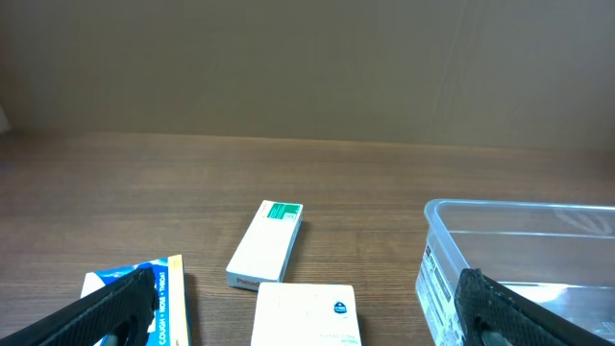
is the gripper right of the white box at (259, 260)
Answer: yes
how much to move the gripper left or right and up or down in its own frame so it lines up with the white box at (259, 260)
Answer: left 4.6 cm / down 13.5 cm
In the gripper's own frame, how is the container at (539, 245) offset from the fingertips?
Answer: right 22.3 cm / down 12.0 cm / forward 16.6 cm
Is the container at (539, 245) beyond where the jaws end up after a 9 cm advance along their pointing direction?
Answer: yes
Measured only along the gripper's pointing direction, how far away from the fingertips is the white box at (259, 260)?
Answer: around 16.2 cm
